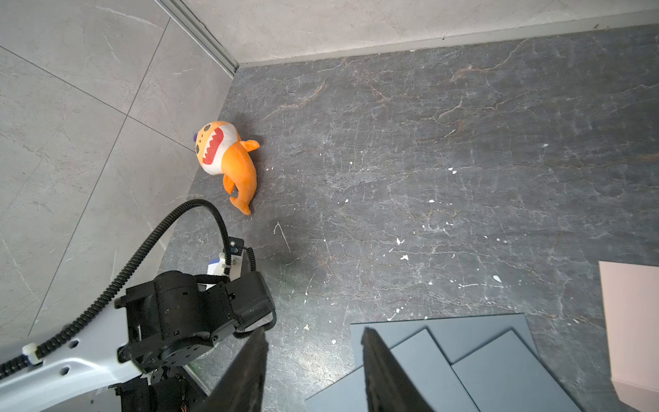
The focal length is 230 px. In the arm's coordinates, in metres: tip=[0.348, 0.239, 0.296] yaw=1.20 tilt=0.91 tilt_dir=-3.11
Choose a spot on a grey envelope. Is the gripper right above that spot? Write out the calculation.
Grey envelope: pixel (464, 364)
Where the gripper would land: (407, 309)
Gap right in the image ≈ 0.060 m
Gap up in the image ≈ -0.058 m
Image right, in the arm's axes = (cos(yaw), sin(yaw)) = (cos(1.20), sin(1.20)) = (0.362, 0.932)
Image up, in the arm's axes = (-sin(yaw), cos(yaw)) = (-0.932, 0.362)
Move = gap right × image right + gap up × image up = 0.060 × (0.362, 0.932) + (-0.058) × (-0.932, 0.362) = (0.076, 0.035) m
New position = tip + move = (0.348, 0.239) + (0.076, 0.035) = (0.424, 0.274) m
Length of the move = √(0.076² + 0.035²) = 0.084 m
Lined up (within 0.02 m)? 0.084 ≥ 0.02, so no
